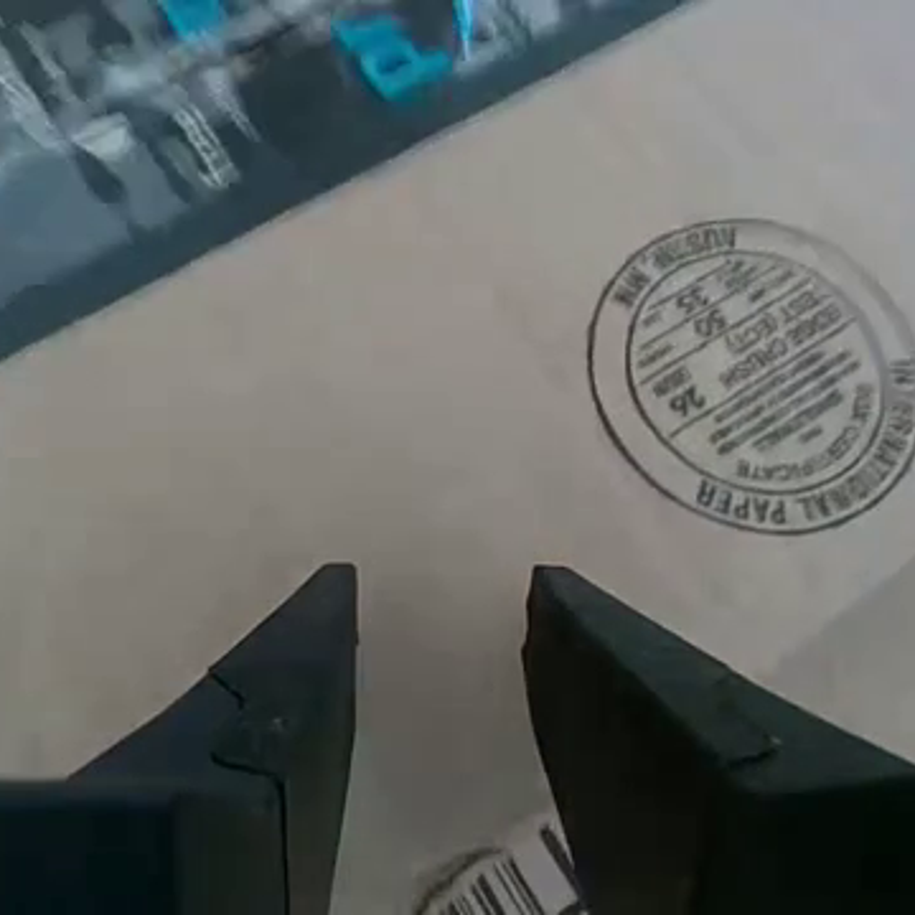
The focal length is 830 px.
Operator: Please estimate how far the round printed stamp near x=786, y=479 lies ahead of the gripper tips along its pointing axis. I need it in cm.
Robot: 2.7 centimetres
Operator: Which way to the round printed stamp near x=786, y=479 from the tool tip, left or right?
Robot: right
